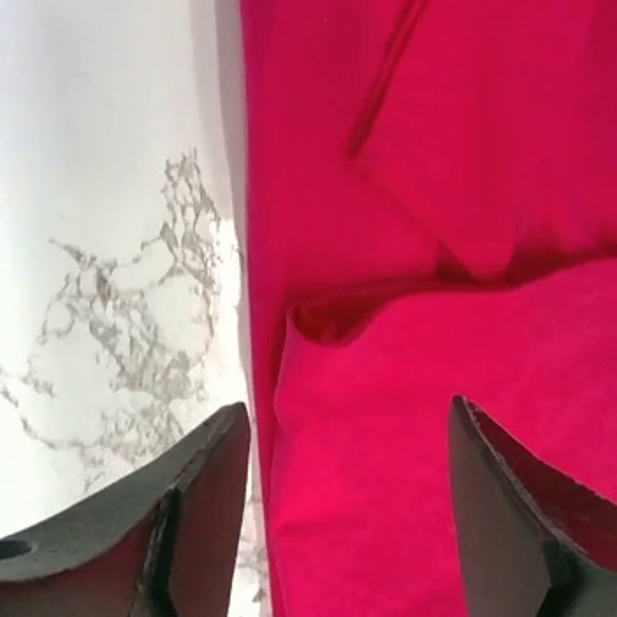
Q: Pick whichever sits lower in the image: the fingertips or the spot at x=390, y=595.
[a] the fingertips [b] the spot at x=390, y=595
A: b
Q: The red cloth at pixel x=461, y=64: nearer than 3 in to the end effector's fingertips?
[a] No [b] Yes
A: a
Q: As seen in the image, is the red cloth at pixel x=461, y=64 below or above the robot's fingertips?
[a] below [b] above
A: b
